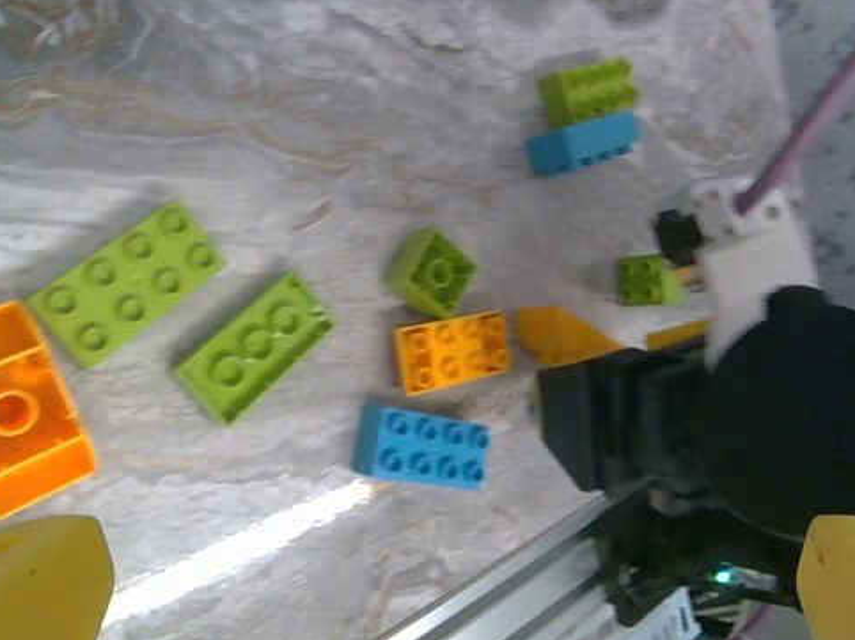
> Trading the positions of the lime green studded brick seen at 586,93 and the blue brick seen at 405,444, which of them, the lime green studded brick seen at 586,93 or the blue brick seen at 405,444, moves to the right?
the blue brick
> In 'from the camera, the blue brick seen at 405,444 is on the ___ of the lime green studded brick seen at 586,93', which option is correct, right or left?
left
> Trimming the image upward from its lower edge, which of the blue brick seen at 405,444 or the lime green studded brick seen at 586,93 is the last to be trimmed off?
the lime green studded brick
